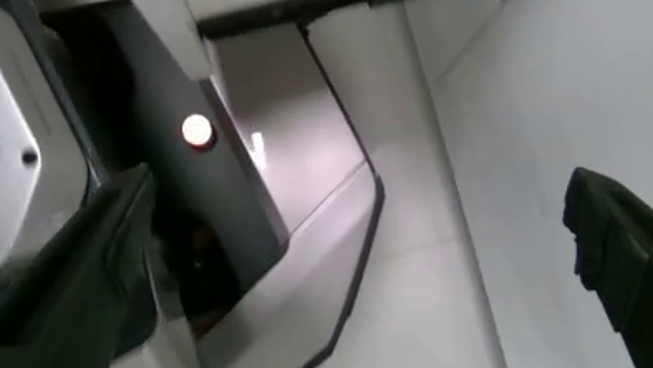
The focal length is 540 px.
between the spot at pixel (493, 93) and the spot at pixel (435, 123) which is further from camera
spot at pixel (435, 123)

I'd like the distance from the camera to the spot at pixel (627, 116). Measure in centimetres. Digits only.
28.6

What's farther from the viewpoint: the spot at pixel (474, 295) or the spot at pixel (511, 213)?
spot at pixel (474, 295)

